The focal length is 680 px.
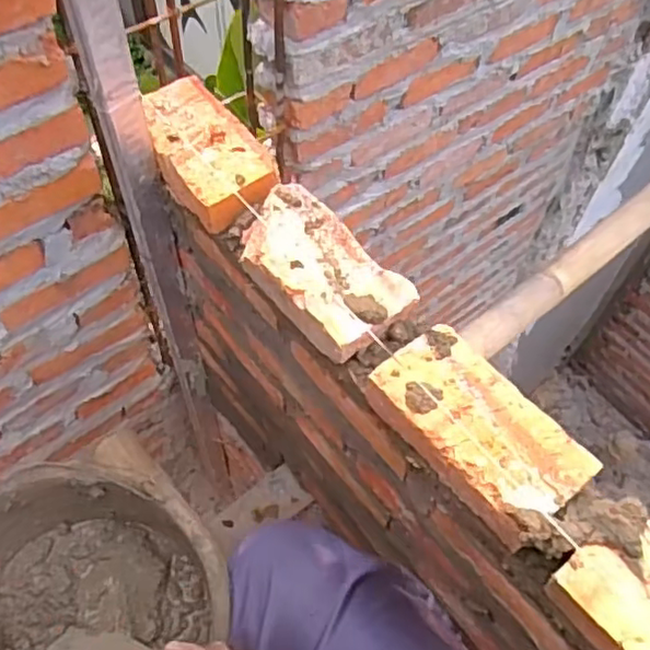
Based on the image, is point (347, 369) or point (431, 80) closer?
point (347, 369)

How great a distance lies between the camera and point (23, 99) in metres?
0.58

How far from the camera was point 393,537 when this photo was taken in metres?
0.68

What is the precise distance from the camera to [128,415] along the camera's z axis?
1096 mm

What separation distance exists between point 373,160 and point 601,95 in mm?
732

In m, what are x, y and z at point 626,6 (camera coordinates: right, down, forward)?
(0.556, -0.588, 1.252)

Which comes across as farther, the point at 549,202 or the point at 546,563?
the point at 549,202

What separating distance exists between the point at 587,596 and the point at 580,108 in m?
1.27

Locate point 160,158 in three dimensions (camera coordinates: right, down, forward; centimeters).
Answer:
(-15.5, -15.7, 63.8)

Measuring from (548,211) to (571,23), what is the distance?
2.403 ft

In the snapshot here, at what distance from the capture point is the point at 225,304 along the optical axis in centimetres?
72.7

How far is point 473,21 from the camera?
969 millimetres

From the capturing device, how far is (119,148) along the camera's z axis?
0.60m

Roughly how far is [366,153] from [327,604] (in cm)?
67.0

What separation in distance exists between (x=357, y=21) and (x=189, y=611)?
2.230ft

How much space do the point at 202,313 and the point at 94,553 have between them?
0.30 metres

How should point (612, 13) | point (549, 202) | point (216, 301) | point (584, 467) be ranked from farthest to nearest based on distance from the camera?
point (549, 202), point (612, 13), point (216, 301), point (584, 467)

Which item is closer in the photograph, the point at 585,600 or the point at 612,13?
the point at 585,600

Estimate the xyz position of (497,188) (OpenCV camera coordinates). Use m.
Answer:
(0.376, -0.297, 1.481)

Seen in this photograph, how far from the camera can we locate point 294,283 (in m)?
0.54

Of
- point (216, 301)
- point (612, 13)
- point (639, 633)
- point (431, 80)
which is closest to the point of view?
point (639, 633)

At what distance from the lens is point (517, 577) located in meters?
0.48

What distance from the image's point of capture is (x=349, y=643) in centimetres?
51.8
